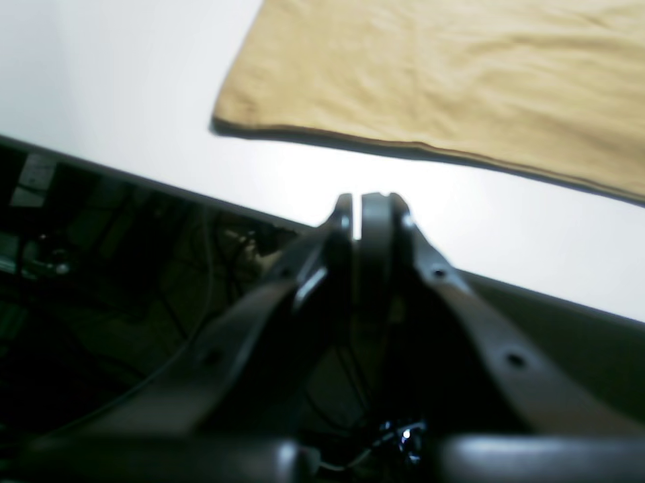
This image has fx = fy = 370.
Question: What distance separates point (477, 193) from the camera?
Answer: 18.0 cm

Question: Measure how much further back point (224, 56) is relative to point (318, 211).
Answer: 4.0 cm

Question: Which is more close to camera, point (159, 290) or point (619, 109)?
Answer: point (619, 109)

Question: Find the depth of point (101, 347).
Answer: 79.1 cm

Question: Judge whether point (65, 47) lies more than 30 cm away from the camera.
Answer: no

